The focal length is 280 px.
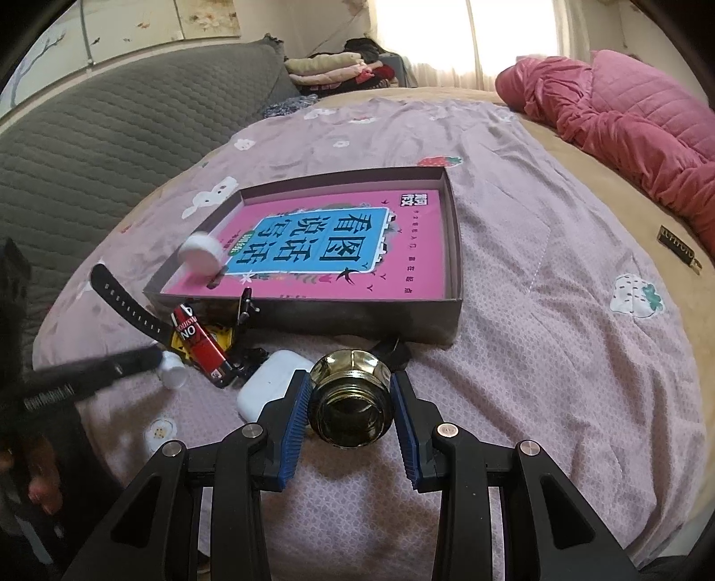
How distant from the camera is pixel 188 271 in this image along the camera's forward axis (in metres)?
0.29

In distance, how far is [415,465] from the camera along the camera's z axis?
0.07 m

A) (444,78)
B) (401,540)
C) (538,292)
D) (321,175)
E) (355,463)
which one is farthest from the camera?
(444,78)

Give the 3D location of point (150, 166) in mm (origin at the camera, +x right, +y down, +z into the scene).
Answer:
(-682, -475, 655)

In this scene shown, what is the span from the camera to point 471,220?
0.841 ft

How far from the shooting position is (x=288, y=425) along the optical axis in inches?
3.12

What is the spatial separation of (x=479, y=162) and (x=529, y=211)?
0.485ft

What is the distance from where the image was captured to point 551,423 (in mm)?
122

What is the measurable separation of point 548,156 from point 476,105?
1.417ft

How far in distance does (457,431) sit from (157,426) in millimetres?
218

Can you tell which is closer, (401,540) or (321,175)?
(401,540)

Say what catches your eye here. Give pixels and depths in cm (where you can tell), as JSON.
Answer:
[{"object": "small black tag", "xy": [677, 250]}, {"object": "gold-lidded dark jar", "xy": [351, 393], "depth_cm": 10.4}, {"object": "pink quilt", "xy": [626, 112]}, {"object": "grey quilted headboard", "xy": [112, 134]}, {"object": "shallow dark box", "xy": [358, 315], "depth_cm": 17.3}, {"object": "white round jar", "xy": [201, 253], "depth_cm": 25.1}]

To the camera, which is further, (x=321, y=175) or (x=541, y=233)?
(x=321, y=175)

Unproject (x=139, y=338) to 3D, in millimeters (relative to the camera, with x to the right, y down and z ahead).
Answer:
(-233, 34, 235)

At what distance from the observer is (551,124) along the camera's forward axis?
52.5 centimetres

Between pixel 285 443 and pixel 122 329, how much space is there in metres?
0.33

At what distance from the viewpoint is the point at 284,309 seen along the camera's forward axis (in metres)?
0.19

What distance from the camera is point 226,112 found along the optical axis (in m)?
0.94
